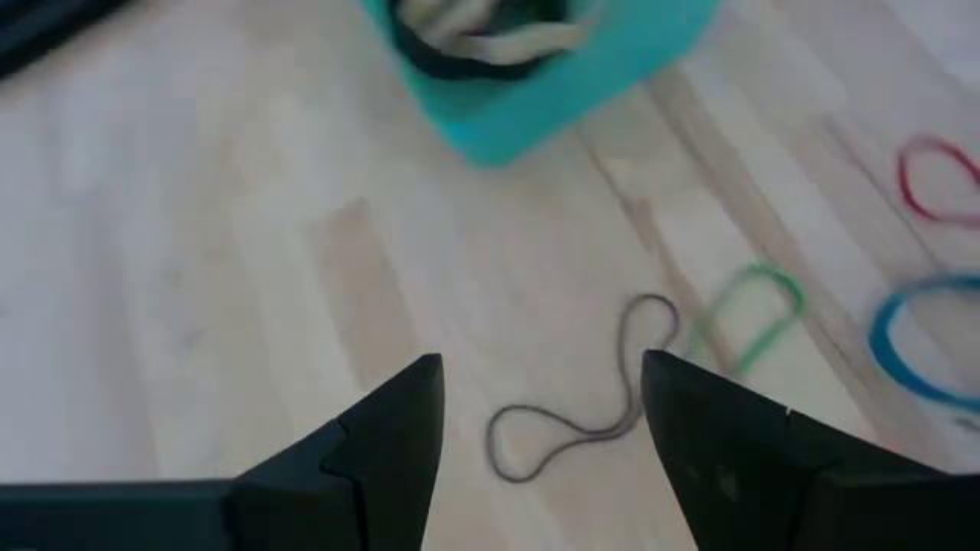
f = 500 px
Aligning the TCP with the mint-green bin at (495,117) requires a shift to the left.
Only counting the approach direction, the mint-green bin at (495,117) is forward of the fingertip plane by eighteen centimetres.
